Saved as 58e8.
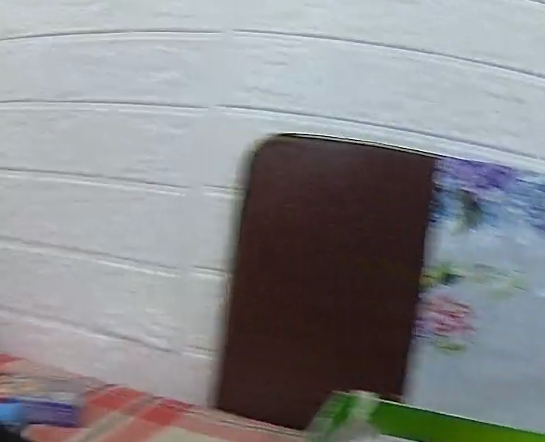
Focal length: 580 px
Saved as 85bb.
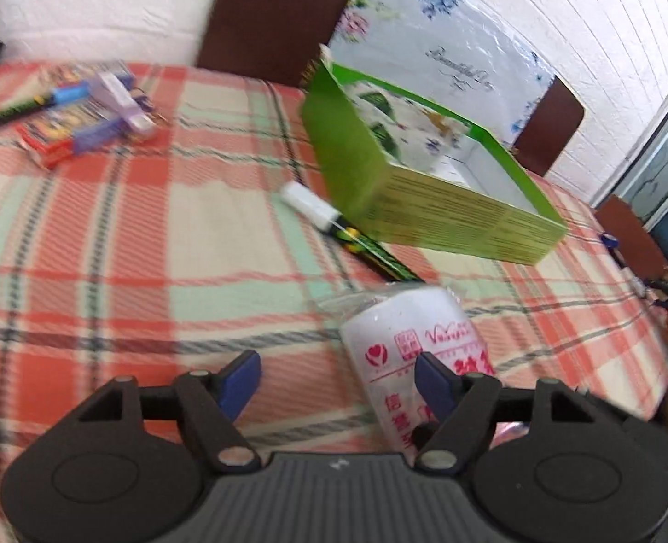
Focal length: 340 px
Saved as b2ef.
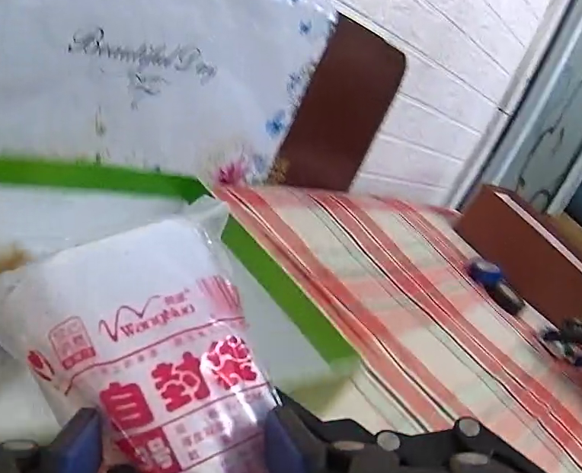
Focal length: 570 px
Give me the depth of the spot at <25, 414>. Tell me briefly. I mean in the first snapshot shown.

Looks like 390 millimetres.

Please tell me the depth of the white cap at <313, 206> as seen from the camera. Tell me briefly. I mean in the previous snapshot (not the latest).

Roughly 236 millimetres.

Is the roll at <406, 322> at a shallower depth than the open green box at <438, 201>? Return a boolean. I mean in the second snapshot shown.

true

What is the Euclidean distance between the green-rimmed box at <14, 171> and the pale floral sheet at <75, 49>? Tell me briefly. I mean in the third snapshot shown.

I'd say 159 millimetres.

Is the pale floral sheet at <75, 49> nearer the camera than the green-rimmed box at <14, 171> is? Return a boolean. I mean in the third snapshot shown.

false

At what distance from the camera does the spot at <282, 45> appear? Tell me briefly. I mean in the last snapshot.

The spot at <282, 45> sits about 618 millimetres away.

